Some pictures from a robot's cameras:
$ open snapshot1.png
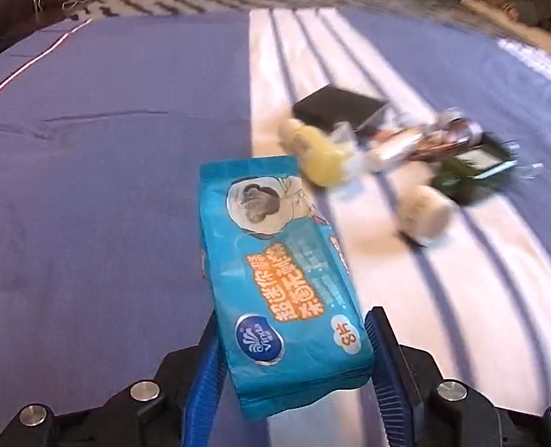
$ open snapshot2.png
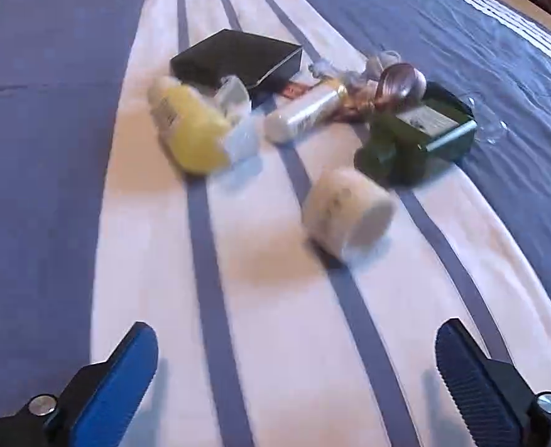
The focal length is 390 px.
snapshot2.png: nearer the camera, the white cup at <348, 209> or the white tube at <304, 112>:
the white cup
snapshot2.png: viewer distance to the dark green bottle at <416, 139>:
19.1 centimeters
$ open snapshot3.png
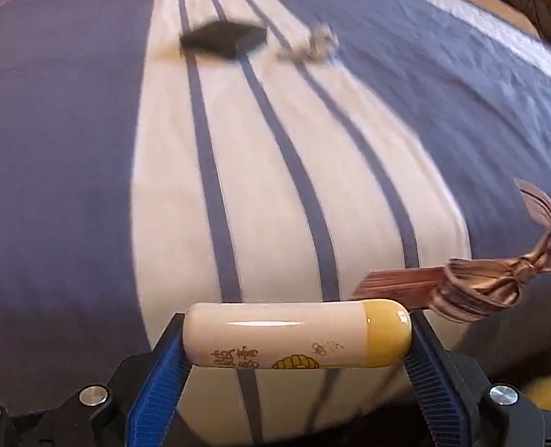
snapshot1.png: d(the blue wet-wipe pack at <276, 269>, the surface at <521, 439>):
8.7 centimeters
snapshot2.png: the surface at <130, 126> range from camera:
22.0 centimeters
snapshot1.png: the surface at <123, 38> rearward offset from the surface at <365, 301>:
40.5 centimeters
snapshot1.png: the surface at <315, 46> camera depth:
57.2 centimeters
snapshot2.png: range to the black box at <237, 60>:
24.6 centimeters
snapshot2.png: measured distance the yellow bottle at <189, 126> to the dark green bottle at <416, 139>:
11.5 centimeters
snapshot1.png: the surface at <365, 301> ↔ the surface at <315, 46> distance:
49.1 centimeters
